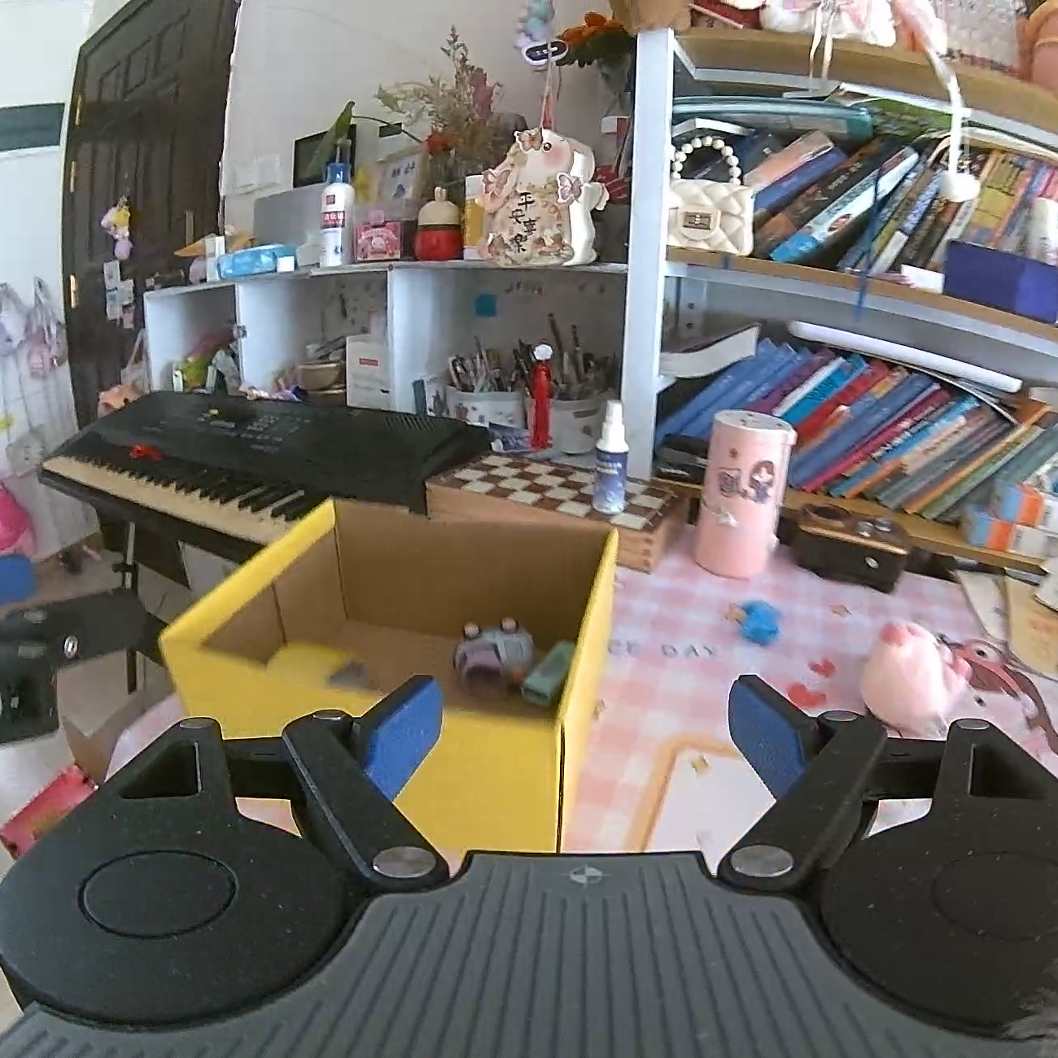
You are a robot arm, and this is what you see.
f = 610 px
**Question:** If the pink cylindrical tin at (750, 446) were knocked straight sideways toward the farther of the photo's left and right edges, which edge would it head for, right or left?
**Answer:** left

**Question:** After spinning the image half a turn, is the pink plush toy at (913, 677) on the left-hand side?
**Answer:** yes

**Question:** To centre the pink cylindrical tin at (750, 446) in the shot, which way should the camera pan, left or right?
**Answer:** right

